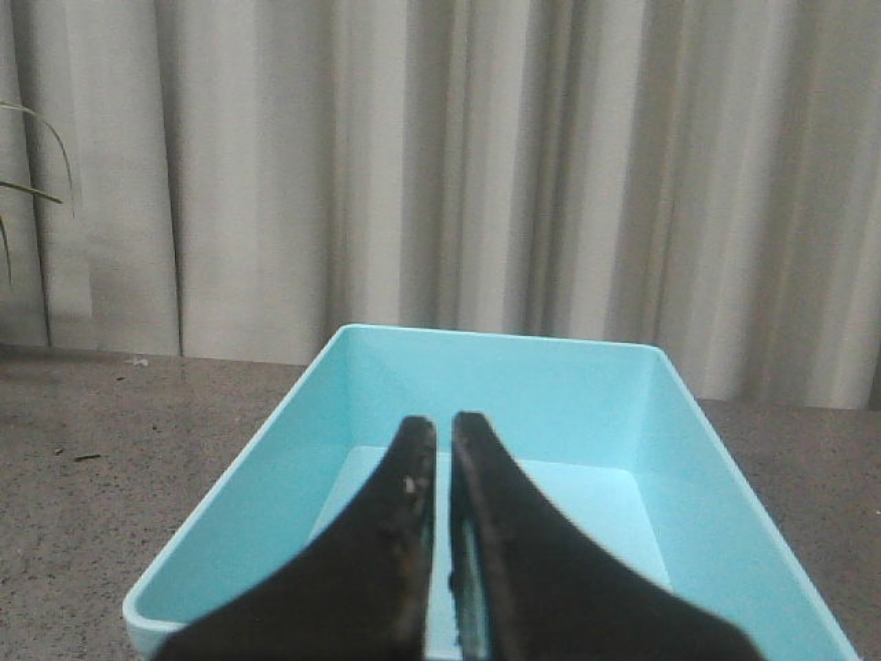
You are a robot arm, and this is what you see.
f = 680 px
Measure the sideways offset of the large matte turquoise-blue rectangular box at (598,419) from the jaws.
Right by 12 centimeters.

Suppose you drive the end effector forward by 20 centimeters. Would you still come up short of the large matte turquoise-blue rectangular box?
Yes.

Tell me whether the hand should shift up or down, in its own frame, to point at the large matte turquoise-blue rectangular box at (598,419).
Down.

